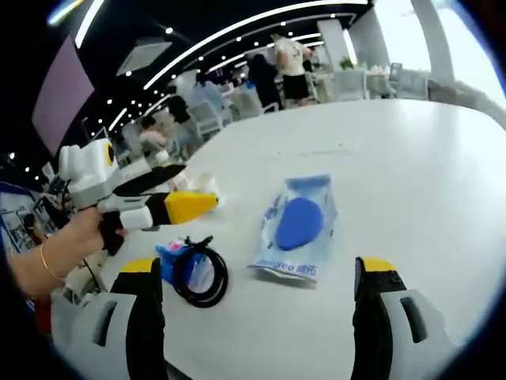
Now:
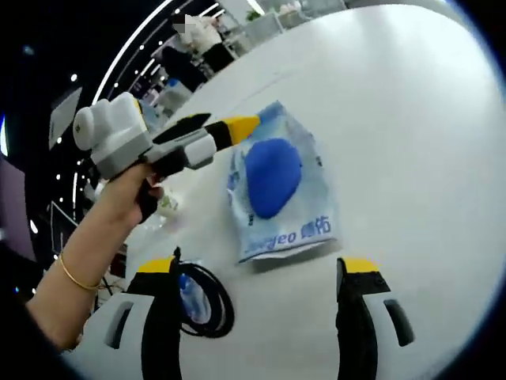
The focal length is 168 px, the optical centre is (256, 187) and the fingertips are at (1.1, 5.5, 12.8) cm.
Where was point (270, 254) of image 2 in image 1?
[273, 271]
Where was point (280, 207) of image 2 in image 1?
[293, 247]
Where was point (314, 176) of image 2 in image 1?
[323, 240]
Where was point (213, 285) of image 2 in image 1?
[221, 269]
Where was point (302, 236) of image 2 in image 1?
[297, 270]
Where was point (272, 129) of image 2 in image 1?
[314, 194]
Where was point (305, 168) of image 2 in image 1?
[322, 232]
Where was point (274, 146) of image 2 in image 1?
[310, 206]
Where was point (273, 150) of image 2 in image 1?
[308, 209]
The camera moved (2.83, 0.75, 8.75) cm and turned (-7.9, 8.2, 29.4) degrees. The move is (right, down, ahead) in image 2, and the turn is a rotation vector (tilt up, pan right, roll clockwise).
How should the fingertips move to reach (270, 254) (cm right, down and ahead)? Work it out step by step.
In image 1: (273, 271)
Lens distortion: too large to triangulate
Depth by eye ≈ 14.1 cm
Right of the camera ≈ 1.3 cm
Down from the camera ≈ 6.0 cm
From the fingertips = (right, down, depth) − fingertips = (1.3, 6.0, 14.1) − (1.1, 5.5, 12.8) = (0.2, 0.5, 1.3) cm
Would the fingertips close on that exact spot? maybe
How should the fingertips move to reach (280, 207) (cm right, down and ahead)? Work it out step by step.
In image 1: (293, 247)
Lens distortion: small
Without the rotation = (293, 247) rotated by (7.9, -8.2, -29.4) degrees = (286, 203)
Parallax in x = 286 − 280 = 6 px, too small to triangulate
Depth by eye ≈ 17.5 cm
Right of the camera = (x − centre x) × depth ÷ focal length = (280 − 256) × 17.5 ÷ 168 = 2.5 cm
Down from the camera = (y − centre y) × depth ÷ focal length = (207 − 187) × 17.5 ÷ 168 = 2.1 cm
From the fingertips = (right, down, depth) − fingertips = (2.5, 2.1, 17.5) − (1.1, 5.5, 12.8) = (1.4, -3.4, 4.7) cm
Would the fingertips close on that exact spot? no
